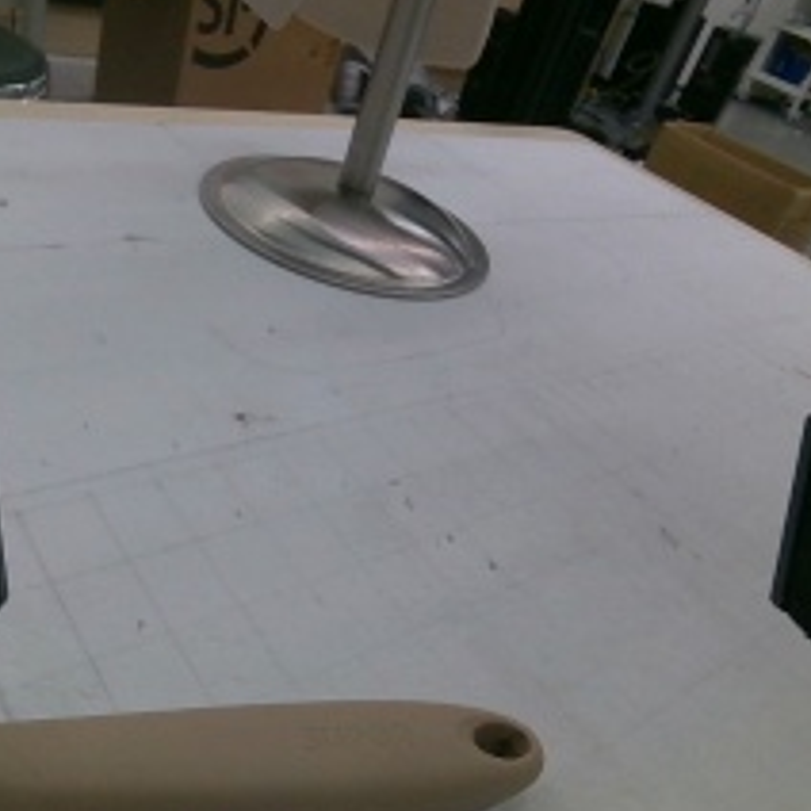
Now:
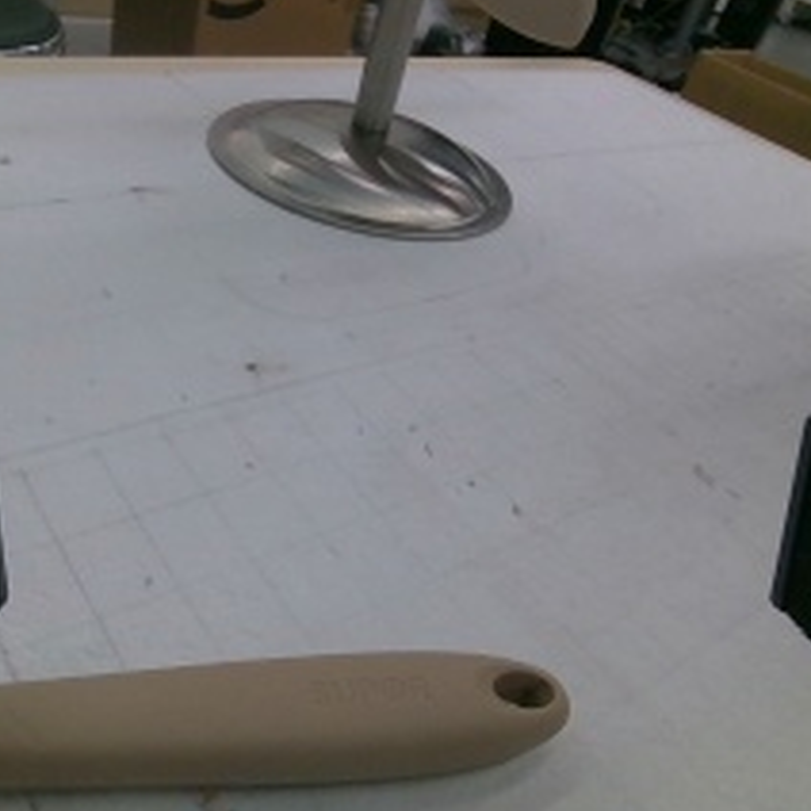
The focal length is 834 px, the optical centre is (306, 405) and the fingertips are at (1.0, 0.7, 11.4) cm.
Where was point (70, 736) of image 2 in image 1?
[67, 775]
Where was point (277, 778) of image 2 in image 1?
out of view
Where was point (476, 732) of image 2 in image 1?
[456, 781]
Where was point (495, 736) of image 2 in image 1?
[474, 785]
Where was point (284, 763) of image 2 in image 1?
[273, 807]
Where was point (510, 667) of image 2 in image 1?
[488, 718]
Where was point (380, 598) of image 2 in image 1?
[363, 648]
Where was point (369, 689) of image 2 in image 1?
[355, 737]
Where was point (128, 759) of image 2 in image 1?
[122, 799]
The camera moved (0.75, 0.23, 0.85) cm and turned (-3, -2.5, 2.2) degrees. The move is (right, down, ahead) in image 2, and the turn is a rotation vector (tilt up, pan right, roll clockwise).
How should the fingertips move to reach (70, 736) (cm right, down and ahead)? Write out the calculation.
Same point in image 1: (67, 775)
Lens distortion: small
Without the rotation = (67, 775) rotated by (3, 2.5, -2.2) degrees = (124, 728)
Disparity in x = 124 - 70 = 54 px
Pixels from centre = 124 - 306 = -182 px
Depth = (focal length × move right - pixels from centre × move ahead) / disparity = (834 × 0.75 - (-182) × 0.85) / 54 = (625.5 - (-154.7)) / 54 = 780.2 / 54 = 14.4 cm
Right of the camera = (x - centre x) × depth / focal length = (70 - 306) × 14.4 / 834 = -4.1 cm
Down from the camera = (y - centre y) × depth / focal length = (736 - 405) × 14.4 / 834 = 5.7 cm
From the fingertips = (right, down, depth) - fingertips = (-4.1, 5.7, 14.4) - (1.0, 0.7, 11.4) = (-5.1, 5.0, 3.0) cm
If I closed now, would that point be between the fingertips? no
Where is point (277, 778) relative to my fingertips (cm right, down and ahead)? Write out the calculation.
Same point in image 1: out of view, so can't triangulate
Depth by eye ≈ 15.2 cm
Right of the camera = (x - centre x) × depth / focal length = (277 - 306) × 15.2 / 834 = -0.5 cm
Down from the camera = (y - centre y) × depth / focal length = (778 - 405) × 15.2 / 834 = 6.8 cm
From the fingertips = (right, down, depth) - fingertips = (-0.5, 6.8, 15.2) - (1.0, 0.7, 11.4) = (-1.5, 6.1, 3.8) cm
If I closed now, would that point be between the fingertips? no
